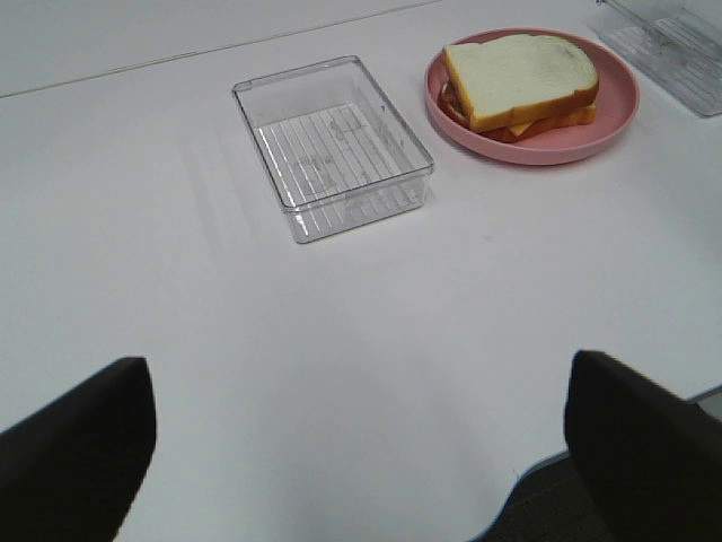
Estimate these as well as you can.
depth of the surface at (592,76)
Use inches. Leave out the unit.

21.0

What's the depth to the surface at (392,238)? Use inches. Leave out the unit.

18.8

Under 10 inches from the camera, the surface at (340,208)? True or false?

False.

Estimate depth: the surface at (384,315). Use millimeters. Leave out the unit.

426

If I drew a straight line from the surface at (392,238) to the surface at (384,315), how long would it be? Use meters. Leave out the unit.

0.079

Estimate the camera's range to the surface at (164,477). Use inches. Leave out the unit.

13.9

